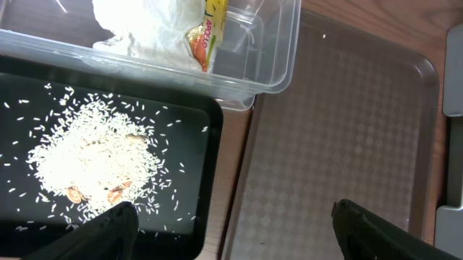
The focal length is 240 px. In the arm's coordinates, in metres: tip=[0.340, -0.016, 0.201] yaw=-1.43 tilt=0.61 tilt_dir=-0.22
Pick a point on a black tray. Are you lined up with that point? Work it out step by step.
Black tray: at (24, 75)
Going straight down, the gripper lands at: (192, 174)
Error right in the picture ≈ -0.191 m
Error up in the picture ≈ 0.111 m
Picture right, in the arm's axes = (cos(yaw), sin(yaw)) = (cos(-1.43), sin(-1.43)) = (0.140, -0.990)
Picture up, in the arm's axes = (-sin(yaw), cos(yaw)) = (0.990, 0.140)
Move = error right × picture right + error up × picture up = -0.191 × (0.140, -0.990) + 0.111 × (0.990, 0.140) = (0.083, 0.205) m
New position = tip + move = (0.340, -0.016) + (0.083, 0.205) = (0.423, 0.189) m
Length of the move = √(0.083² + 0.205²) = 0.221 m
Lined up (within 0.02 m)? 0.221 ≥ 0.02, so no
